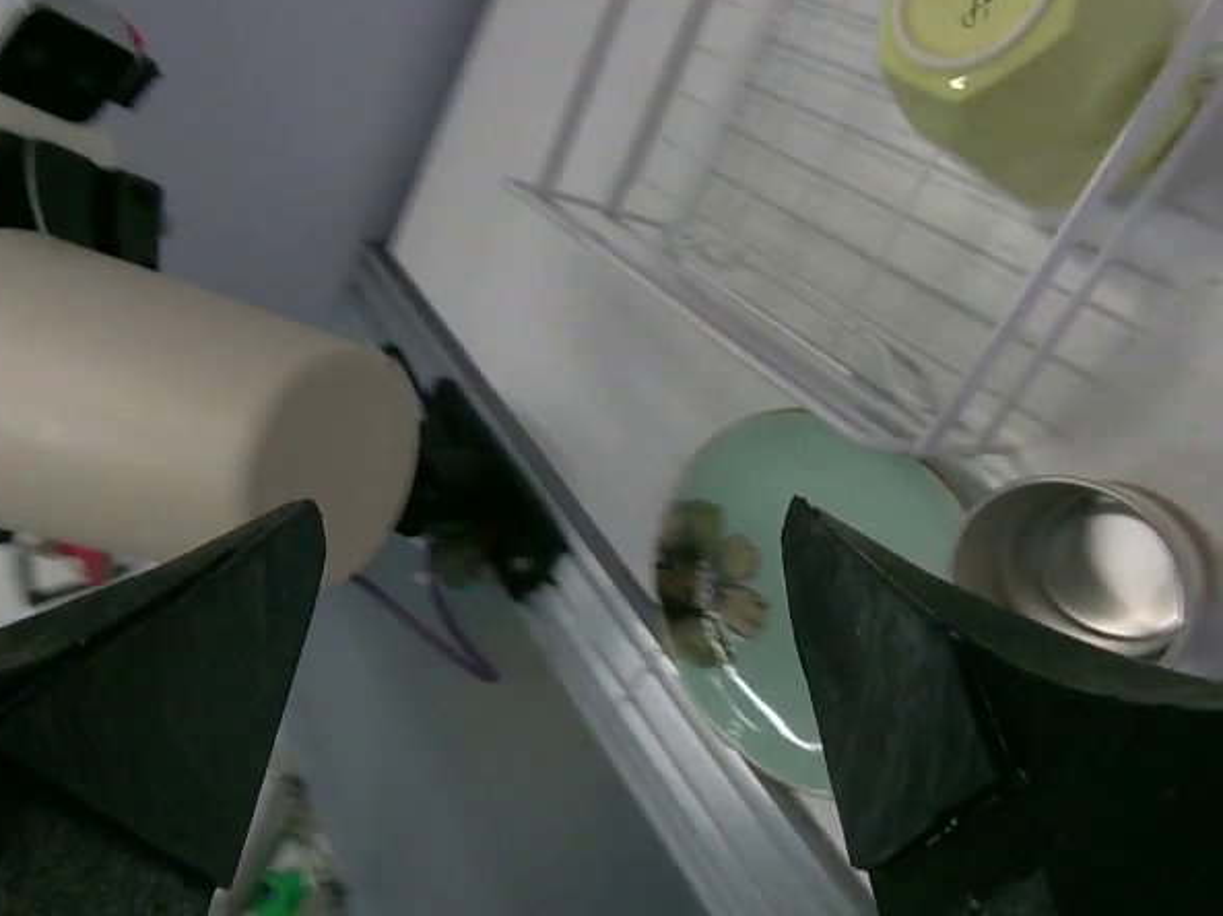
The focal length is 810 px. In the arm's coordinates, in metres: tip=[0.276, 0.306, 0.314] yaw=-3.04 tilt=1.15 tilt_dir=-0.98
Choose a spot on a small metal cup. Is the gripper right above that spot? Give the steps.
Small metal cup: at (1083, 555)
Going straight down, the gripper lands at: (998, 492)
Error right in the image ~ 0.008 m
Error up in the image ~ -0.028 m
Image right, in the arm's axes = (cos(yaw), sin(yaw)) = (cos(-3.04), sin(-3.04)) = (-0.995, -0.101)
Image up, in the arm's axes = (-sin(yaw), cos(yaw)) = (0.101, -0.995)
Move = error right * image right + error up * image up = 0.008 * (-0.995, -0.101) + (-0.028) * (0.101, -0.995) = (-0.011, 0.027) m
Target = tip + move = (0.276, 0.306) + (-0.011, 0.027) = (0.265, 0.333) m
Distance to move = sqrt((-0.011)**2 + 0.027**2) = 0.029 m
Lined up (within 0.02 m)? 0.029 >= 0.02, so no
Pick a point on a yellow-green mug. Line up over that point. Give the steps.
Yellow-green mug: at (1028, 38)
Going straight down, the gripper lands at: (998, 492)
Error right in the image ~ 0.039 m
Error up in the image ~ 0.130 m
Image right, in the arm's axes = (cos(yaw), sin(yaw)) = (cos(-3.04), sin(-3.04)) = (-0.995, -0.101)
Image up, in the arm's axes = (-sin(yaw), cos(yaw)) = (0.101, -0.995)
Move = error right * image right + error up * image up = 0.039 * (-0.995, -0.101) + 0.130 * (0.101, -0.995) = (-0.026, -0.133) m
Target = tip + move = (0.276, 0.306) + (-0.026, -0.133) = (0.250, 0.173) m
Distance to move = sqrt((-0.026)**2 + (-0.133)**2) = 0.136 m
Lined up before moving (within 0.02 m)? 0.136 >= 0.02, so no
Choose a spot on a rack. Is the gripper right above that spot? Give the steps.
Rack: at (941, 318)
Going straight down, the gripper lands at: (998, 492)
Error right in the image ~ -0.052 m
Error up in the image ~ 0.082 m
Image right, in the arm's axes = (cos(yaw), sin(yaw)) = (cos(-3.04), sin(-3.04)) = (-0.995, -0.101)
Image up, in the arm's axes = (-sin(yaw), cos(yaw)) = (0.101, -0.995)
Move = error right * image right + error up * image up = -0.052 * (-0.995, -0.101) + 0.082 * (0.101, -0.995) = (0.060, -0.076) m
Target = tip + move = (0.276, 0.306) + (0.060, -0.076) = (0.336, 0.230) m
Distance to move = sqrt(0.060**2 + (-0.076)**2) = 0.097 m
Lined up (within 0.02 m)? 0.097 >= 0.02, so no
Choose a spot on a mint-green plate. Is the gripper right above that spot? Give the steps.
Mint-green plate: at (780, 456)
Going straight down, the gripper lands at: (998, 492)
Error right in the image ~ -0.136 m
Error up in the image ~ 0.015 m
Image right, in the arm's axes = (cos(yaw), sin(yaw)) = (cos(-3.04), sin(-3.04)) = (-0.995, -0.101)
Image up, in the arm's axes = (-sin(yaw), cos(yaw)) = (0.101, -0.995)
Move = error right * image right + error up * image up = -0.136 * (-0.995, -0.101) + 0.015 * (0.101, -0.995) = (0.137, -0.001) m
Target = tip + move = (0.276, 0.306) + (0.137, -0.001) = (0.413, 0.305) m
Distance to move = sqrt(0.137**2 + (-0.001)**2) = 0.137 m
Lined up (within 0.02 m)? 0.137 >= 0.02, so no
